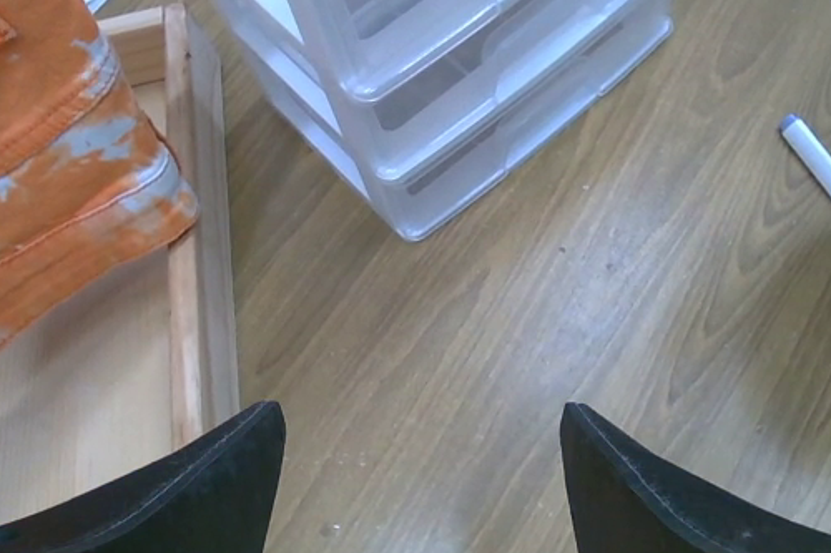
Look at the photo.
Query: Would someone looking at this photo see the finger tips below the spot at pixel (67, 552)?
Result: no
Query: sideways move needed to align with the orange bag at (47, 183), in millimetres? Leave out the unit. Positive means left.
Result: 182
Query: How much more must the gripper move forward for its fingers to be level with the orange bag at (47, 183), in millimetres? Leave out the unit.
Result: 168
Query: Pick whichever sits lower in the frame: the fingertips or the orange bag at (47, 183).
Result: the fingertips
